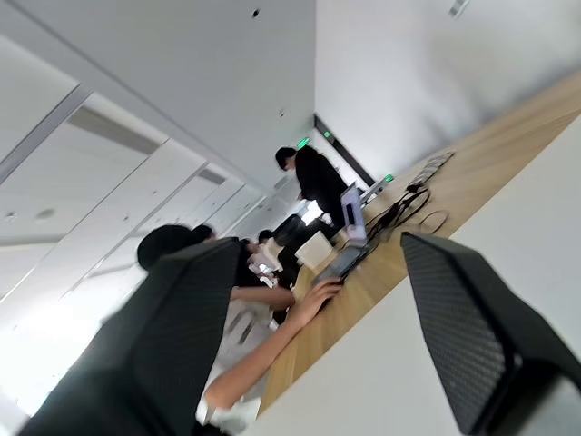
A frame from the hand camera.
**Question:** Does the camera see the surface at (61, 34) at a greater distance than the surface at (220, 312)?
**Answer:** Yes.

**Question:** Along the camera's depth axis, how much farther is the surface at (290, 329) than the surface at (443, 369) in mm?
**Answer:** Approximately 708mm.

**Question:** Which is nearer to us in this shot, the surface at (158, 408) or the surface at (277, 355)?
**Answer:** The surface at (158, 408).

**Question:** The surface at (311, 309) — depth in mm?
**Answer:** Approximately 786mm.

